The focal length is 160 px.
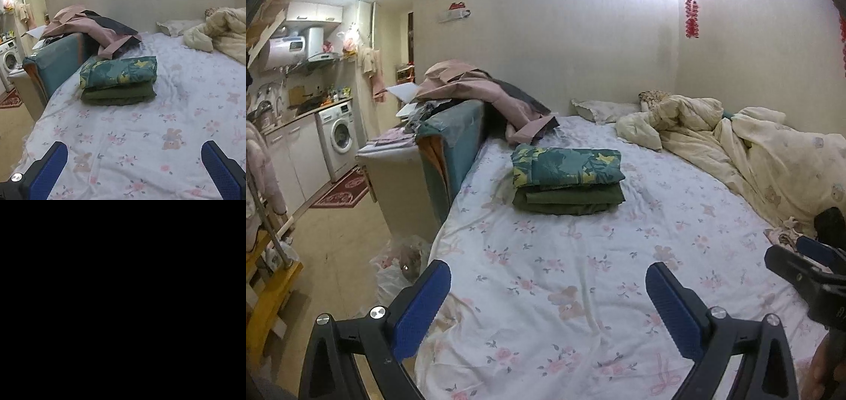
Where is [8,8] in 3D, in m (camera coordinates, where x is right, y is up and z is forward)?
(-2.090, 1.584, 2.017)

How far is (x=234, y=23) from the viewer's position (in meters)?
0.73

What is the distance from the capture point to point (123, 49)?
994 millimetres

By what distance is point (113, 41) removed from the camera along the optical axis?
977 millimetres

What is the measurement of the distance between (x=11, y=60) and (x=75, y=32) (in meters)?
2.18

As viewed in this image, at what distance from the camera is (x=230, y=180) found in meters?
0.07

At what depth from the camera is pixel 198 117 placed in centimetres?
43.2

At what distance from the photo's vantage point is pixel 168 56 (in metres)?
0.86

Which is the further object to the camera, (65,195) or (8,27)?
(8,27)

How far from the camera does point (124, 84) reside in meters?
0.56

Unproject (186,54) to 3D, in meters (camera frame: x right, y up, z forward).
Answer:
(0.362, 0.259, 0.854)

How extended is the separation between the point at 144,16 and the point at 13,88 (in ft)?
7.83

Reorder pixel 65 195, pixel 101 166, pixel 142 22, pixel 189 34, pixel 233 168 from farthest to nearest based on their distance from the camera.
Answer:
pixel 142 22 → pixel 189 34 → pixel 101 166 → pixel 65 195 → pixel 233 168

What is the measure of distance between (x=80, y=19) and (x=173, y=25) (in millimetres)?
820

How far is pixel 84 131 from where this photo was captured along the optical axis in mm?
479

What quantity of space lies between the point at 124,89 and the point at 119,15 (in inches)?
49.62

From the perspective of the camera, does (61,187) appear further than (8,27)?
No

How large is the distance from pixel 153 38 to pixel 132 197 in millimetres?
1280

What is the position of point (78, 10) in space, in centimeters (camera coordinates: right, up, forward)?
(-42.4, 81.7, 131.1)

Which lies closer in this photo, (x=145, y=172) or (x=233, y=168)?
(x=233, y=168)

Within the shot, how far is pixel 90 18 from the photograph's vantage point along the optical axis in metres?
1.06

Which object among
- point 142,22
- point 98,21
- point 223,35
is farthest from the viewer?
point 142,22

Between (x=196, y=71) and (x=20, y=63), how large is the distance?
115.41 inches
